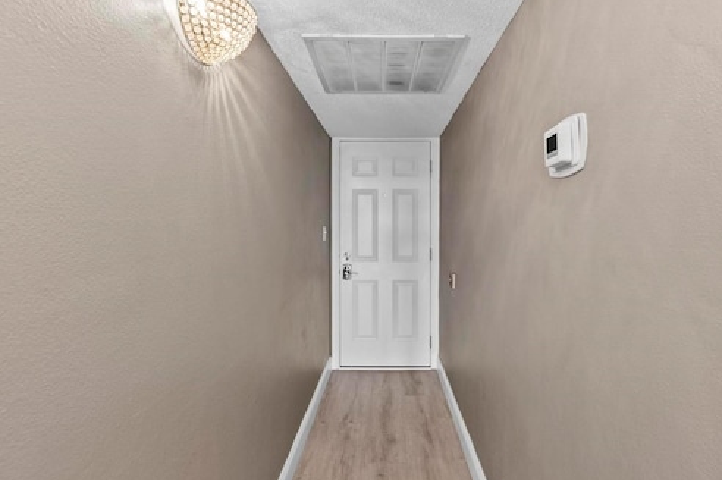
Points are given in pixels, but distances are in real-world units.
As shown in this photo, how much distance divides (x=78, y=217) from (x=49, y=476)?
42cm

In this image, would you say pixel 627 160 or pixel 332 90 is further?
pixel 332 90

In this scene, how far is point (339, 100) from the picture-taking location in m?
2.73

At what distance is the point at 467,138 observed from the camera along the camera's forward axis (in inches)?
103

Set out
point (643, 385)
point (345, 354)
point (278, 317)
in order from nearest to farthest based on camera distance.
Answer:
point (643, 385)
point (278, 317)
point (345, 354)

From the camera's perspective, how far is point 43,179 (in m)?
0.71

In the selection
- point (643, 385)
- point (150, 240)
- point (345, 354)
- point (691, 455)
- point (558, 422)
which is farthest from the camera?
point (345, 354)

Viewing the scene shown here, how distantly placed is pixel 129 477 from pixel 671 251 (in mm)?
1157

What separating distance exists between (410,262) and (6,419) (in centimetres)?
334

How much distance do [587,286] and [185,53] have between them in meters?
1.18

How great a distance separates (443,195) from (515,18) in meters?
2.06

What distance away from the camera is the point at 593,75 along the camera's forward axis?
3.32 ft

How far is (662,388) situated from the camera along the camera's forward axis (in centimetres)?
77

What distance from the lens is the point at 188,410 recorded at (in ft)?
4.00

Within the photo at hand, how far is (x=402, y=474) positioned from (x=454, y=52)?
85.2 inches

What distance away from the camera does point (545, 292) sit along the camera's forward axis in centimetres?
134

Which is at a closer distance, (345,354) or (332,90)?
(332,90)

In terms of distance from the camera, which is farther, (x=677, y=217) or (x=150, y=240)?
(x=150, y=240)

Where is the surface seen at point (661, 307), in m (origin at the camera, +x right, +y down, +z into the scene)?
(0.56, 0.12, 0.78)

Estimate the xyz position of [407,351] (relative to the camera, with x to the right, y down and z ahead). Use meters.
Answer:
(0.42, 0.99, 3.91)

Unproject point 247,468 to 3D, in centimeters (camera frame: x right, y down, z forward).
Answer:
(-42, 85, 168)

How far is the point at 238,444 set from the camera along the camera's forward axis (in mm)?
1593

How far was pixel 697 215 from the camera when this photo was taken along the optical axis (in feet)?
2.20
